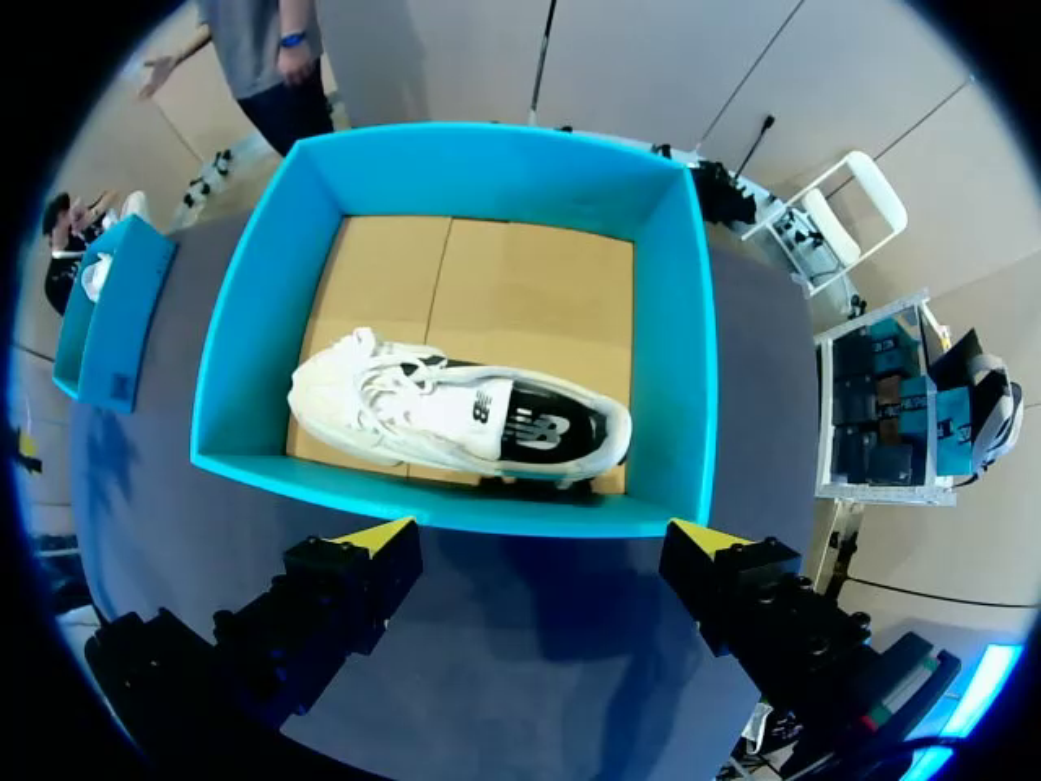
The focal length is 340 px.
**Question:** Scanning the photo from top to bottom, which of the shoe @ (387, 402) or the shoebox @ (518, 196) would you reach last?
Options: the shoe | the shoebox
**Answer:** the shoe

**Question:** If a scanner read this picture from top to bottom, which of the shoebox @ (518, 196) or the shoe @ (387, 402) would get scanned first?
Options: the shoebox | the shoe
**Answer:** the shoebox

